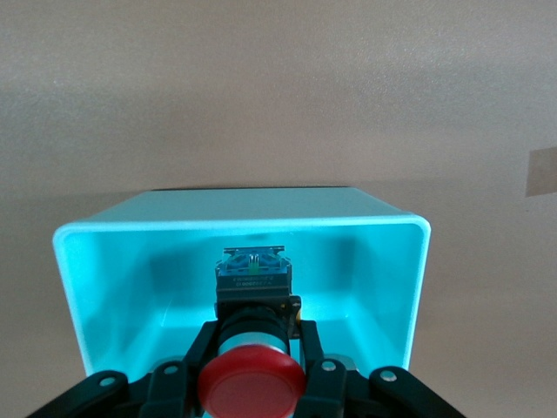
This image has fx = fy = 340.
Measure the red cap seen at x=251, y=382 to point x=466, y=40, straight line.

The red cap seen at x=251, y=382 and point x=466, y=40 sit about 19.6 cm from each other.

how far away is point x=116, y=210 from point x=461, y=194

The vector from point x=461, y=194 to point x=116, y=210 has a length of 19.6 cm.

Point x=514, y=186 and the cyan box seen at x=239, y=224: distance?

Measured in 3D, the distance from point x=514, y=186 to the cyan box seen at x=239, y=224 is 18.0 cm.

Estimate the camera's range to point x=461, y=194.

The camera's distance to point x=461, y=194 comes out to 20.9 cm.

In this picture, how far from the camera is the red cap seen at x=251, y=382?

In this image, the depth of the red cap seen at x=251, y=382 is roughly 11.3 cm.

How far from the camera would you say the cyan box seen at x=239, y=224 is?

The estimated depth of the cyan box seen at x=239, y=224 from the camera is 13.6 cm.

